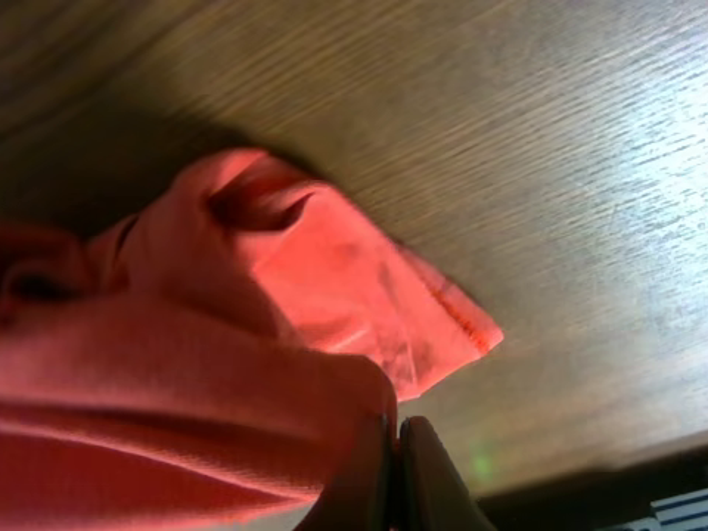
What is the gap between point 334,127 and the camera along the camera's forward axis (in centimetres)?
16.5

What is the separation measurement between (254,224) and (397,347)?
0.279ft

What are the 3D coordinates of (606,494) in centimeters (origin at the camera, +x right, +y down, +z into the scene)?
(15.6, 14.2, 28.2)

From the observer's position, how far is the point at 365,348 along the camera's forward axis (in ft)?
0.704

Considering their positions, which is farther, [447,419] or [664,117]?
[447,419]

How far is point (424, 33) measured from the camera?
14.5 cm

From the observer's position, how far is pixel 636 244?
0.184 meters

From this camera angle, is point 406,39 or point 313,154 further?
point 313,154

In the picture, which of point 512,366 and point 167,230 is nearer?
point 167,230

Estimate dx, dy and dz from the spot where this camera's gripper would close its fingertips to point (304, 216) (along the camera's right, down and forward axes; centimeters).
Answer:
(-2.5, -5.2, 8.2)

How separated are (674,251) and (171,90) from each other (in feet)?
0.652

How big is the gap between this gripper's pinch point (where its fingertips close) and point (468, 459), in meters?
0.209

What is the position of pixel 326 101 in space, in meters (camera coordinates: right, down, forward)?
(-0.009, -0.055, 0.160)

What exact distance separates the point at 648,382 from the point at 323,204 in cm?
18.8

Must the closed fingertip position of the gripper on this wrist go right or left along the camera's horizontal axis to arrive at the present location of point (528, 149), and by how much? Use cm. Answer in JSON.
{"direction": "right", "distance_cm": 5.4}

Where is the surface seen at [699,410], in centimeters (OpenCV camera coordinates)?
(18.7, 7.9, 24.2)

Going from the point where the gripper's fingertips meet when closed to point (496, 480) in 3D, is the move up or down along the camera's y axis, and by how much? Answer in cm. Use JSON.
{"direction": "down", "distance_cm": 9.9}

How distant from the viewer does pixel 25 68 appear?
6.33 inches

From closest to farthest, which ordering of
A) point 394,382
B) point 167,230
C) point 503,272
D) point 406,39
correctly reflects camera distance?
point 406,39 → point 167,230 → point 503,272 → point 394,382

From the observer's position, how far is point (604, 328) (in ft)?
0.692

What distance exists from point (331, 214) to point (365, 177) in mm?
18

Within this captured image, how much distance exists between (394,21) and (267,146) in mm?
60

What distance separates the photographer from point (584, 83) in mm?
149

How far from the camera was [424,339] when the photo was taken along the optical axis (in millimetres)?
213

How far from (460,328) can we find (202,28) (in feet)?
0.494

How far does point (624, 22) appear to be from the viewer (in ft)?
0.453

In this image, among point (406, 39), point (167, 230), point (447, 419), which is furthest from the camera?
point (447, 419)
